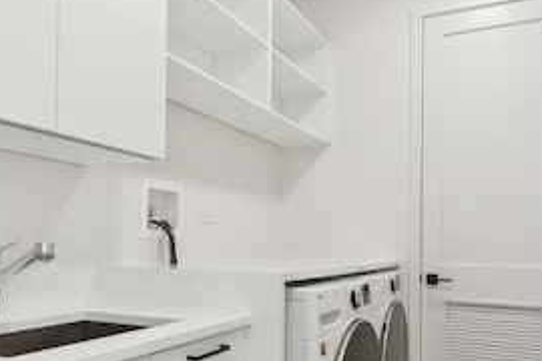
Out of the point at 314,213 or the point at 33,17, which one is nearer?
the point at 33,17

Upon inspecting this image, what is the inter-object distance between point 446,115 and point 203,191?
1388 millimetres

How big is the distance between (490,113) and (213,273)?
1907 millimetres

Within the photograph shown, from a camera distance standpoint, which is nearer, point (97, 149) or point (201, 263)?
point (97, 149)

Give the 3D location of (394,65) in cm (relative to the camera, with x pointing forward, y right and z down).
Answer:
(304, 70, -63)

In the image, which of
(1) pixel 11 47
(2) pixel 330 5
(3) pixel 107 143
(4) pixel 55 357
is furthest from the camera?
(2) pixel 330 5

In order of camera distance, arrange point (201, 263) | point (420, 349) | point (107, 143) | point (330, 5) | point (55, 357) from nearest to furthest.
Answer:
1. point (55, 357)
2. point (107, 143)
3. point (201, 263)
4. point (420, 349)
5. point (330, 5)

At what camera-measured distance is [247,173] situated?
2900mm

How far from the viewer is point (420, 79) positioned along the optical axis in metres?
2.97

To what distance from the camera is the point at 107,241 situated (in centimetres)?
190

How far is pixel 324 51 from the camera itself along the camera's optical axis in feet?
10.5

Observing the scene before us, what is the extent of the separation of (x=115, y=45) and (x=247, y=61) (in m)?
1.05

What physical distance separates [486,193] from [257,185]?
123 centimetres

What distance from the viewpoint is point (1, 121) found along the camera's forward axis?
1.18 metres

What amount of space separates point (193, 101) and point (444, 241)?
4.98ft

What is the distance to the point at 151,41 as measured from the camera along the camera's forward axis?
1639 mm

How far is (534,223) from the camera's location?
2612 mm

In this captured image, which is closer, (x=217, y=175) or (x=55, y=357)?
(x=55, y=357)

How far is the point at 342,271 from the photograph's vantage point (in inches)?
74.7

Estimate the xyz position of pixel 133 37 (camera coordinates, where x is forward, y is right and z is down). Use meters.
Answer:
(1.57, -0.40, -0.41)

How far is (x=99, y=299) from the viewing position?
5.79 ft

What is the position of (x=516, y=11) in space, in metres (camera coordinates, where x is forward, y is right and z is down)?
(2.80, 1.26, -0.85)

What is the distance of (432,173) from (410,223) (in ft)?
0.97
